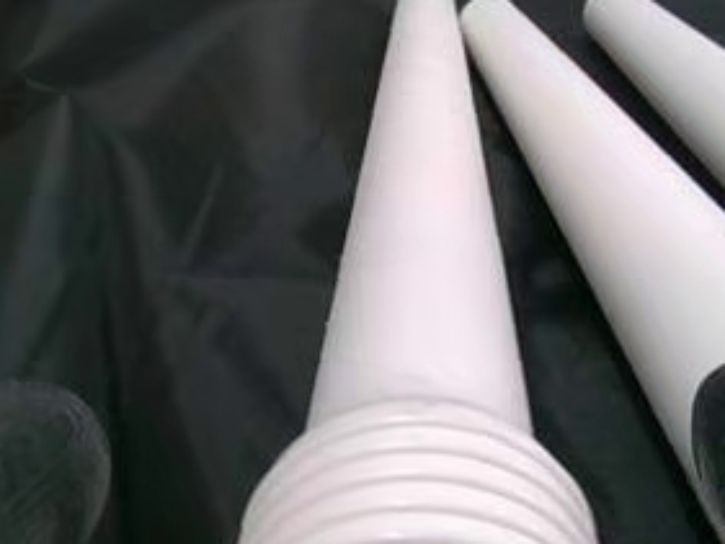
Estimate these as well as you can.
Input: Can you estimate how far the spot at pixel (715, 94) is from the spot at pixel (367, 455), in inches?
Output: Around 8.8 inches.
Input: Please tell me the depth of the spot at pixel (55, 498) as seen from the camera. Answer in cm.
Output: Its depth is about 8.7 centimetres.
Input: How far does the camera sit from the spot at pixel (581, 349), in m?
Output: It's 0.216 metres away.
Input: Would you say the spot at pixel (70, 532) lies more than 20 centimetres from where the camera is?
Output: No.
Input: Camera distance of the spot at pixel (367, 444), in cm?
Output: 12.4 centimetres.
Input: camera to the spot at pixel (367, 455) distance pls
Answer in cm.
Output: Maybe 12.1 centimetres.
